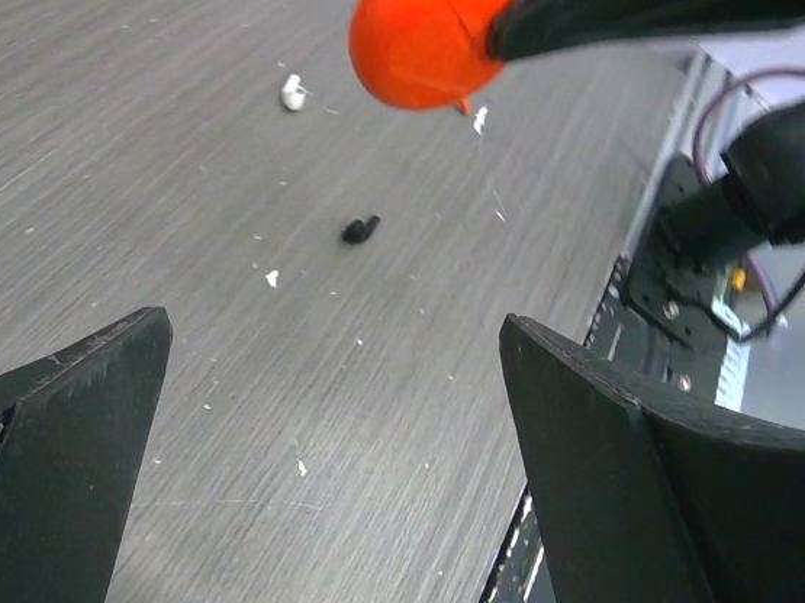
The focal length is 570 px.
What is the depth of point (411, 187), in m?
0.400
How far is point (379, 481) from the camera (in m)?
0.299
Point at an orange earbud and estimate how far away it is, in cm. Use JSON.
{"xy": [425, 15], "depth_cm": 13.5}
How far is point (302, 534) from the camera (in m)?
0.275
